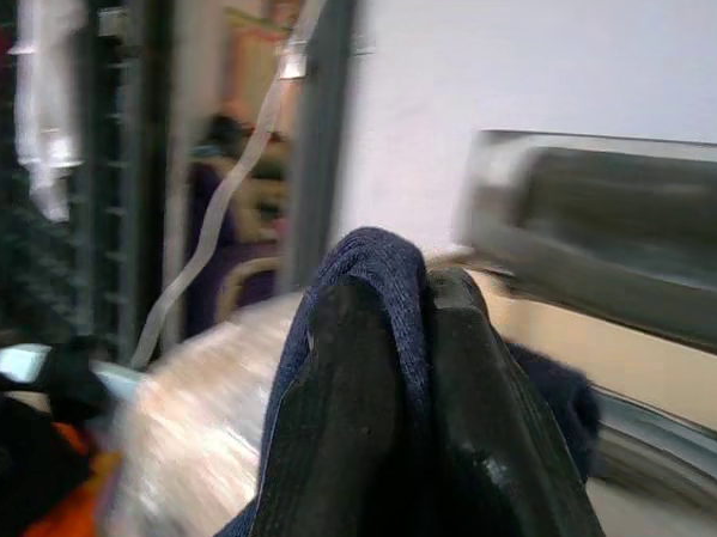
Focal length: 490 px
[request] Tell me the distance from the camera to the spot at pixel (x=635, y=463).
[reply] About 15.9 in from the camera.
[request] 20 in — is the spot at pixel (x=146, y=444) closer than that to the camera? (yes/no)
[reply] yes
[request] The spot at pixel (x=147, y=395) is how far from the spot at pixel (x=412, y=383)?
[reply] That's roughly 9.0 in.
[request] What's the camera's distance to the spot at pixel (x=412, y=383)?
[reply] The camera is 2.6 in from the spot at pixel (x=412, y=383).
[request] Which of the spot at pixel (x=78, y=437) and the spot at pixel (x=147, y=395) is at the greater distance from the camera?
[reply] The spot at pixel (x=78, y=437) is further away.
